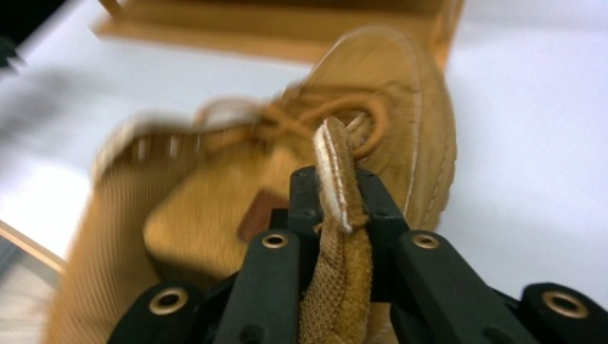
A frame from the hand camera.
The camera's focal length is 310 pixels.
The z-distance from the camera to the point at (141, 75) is 14.4 inches.
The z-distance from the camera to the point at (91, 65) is 15.7 inches.
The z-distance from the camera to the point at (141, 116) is 13.0 inches.
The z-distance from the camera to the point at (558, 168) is 8.4 inches.
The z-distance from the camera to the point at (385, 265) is 3.1 inches.
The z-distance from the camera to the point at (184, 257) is 6.7 inches.
